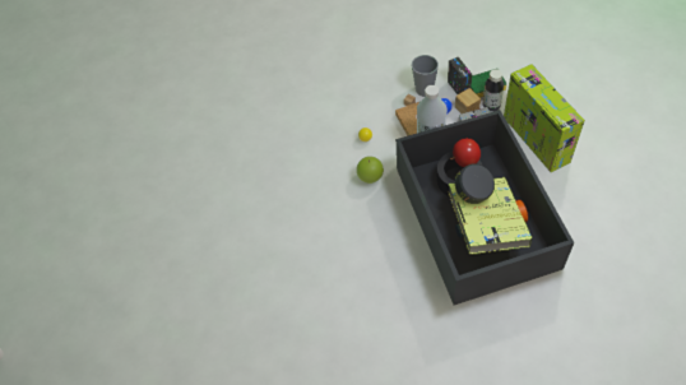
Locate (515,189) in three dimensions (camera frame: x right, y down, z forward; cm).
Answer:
(41.1, -0.8, 151.9)

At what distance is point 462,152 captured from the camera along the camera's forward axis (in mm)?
1465

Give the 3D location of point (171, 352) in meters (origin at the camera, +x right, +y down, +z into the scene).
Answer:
(-0.352, 0.332, 1.384)

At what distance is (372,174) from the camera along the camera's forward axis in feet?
5.013

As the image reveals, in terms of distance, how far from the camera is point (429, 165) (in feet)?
5.192

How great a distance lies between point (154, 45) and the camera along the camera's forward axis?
1.907 metres

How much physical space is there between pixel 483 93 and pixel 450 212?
0.349 m

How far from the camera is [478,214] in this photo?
4.568 ft

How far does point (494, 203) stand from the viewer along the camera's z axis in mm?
1417

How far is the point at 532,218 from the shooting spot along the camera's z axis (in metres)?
1.471

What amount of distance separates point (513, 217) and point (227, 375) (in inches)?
26.78

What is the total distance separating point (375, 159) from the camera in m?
1.540

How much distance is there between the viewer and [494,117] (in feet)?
4.959

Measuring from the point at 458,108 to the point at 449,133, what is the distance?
178 mm

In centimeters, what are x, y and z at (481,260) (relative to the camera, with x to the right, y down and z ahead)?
(30.8, 15.1, 142.4)
